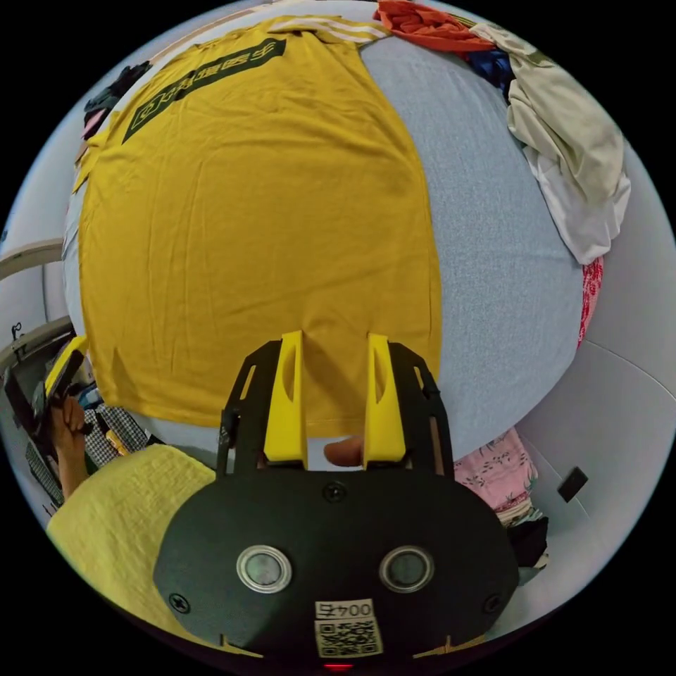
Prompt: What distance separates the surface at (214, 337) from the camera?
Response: Estimated at 185mm.

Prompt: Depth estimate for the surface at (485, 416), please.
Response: 225mm from the camera.

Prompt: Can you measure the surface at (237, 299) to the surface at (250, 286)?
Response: Looks like 19mm.

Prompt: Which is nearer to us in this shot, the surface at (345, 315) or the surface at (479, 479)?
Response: Going with the surface at (345, 315).

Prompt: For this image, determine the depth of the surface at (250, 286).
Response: Roughly 170mm from the viewpoint.

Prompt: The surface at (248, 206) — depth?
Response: The camera is 146mm from the surface at (248, 206).

